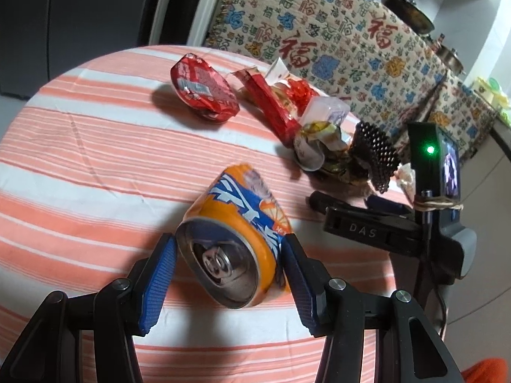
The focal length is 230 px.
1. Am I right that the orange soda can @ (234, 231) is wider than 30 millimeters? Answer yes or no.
yes
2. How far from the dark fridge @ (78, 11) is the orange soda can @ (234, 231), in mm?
847 millimeters
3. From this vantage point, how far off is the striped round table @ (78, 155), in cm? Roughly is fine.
16 centimeters
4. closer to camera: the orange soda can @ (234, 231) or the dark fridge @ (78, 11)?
the orange soda can
